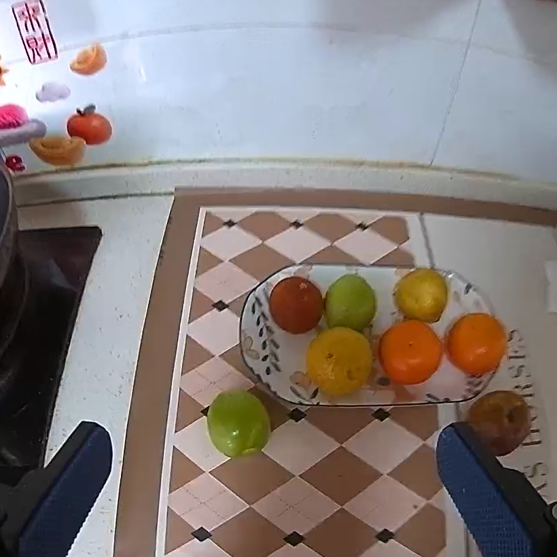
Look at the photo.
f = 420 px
Would a person facing the camera see the brown-red apple to the left of the green fruit at <239, 423>?
Options: no | yes

yes

Cutting the photo along a vertical line between the green fruit at <239, 423> and the brown-red apple, which half, right or left, would the brown-red apple end up in?
Options: right | left

right

